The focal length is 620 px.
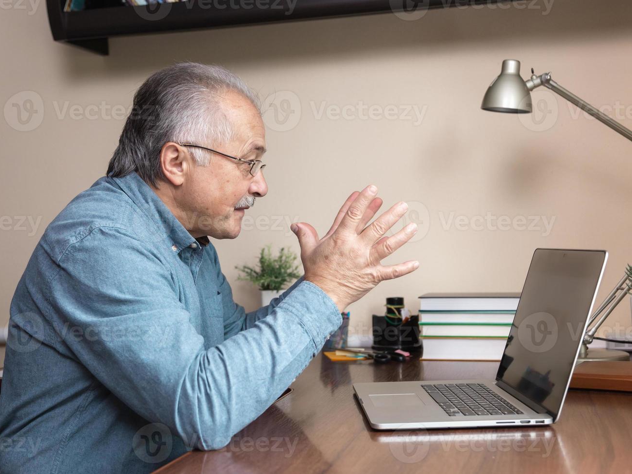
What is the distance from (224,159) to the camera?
1169mm

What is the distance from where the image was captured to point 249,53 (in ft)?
6.24

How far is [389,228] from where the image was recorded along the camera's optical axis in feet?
3.34

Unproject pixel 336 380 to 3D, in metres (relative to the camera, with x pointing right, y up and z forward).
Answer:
(0.04, -0.30, 1.28)

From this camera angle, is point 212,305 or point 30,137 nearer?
point 212,305

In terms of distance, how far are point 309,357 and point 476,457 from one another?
0.27m

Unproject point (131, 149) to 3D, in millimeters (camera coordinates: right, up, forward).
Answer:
(-352, 167, 1175)

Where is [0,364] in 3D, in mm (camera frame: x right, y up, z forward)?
(-1060, -428, 2067)

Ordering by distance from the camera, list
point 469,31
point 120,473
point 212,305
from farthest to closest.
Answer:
point 469,31, point 212,305, point 120,473

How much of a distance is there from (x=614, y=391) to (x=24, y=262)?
181 centimetres

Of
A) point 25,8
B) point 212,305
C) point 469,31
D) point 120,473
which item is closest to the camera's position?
point 120,473

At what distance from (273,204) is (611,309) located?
38.4 inches

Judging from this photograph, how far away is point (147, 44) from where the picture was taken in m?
1.97

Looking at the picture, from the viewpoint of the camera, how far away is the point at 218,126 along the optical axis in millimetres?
1158

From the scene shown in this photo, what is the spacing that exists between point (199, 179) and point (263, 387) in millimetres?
457

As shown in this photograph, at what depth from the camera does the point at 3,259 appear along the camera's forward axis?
6.88 feet

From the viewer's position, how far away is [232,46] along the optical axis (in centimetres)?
191

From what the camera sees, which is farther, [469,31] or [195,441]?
[469,31]

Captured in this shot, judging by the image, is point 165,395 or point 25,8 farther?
point 25,8

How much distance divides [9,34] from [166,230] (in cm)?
140

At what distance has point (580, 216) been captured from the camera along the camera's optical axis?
1.65m

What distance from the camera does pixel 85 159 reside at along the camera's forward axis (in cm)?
202

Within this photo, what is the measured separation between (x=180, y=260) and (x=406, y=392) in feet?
1.56
